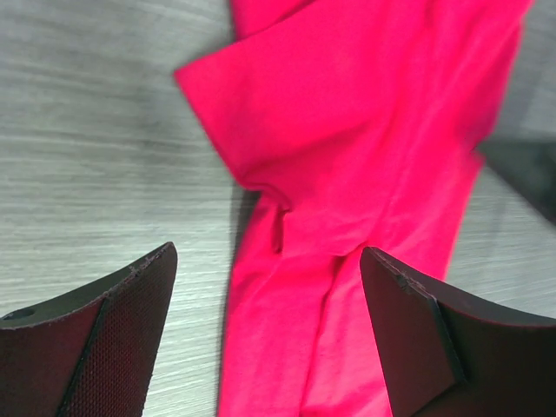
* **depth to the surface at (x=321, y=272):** 10 in
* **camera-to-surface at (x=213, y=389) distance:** 10 in
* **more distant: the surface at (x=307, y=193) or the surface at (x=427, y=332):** The surface at (x=307, y=193)
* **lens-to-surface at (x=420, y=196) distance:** 10 in
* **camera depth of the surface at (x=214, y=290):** 9 in
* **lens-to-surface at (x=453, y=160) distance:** 10 in
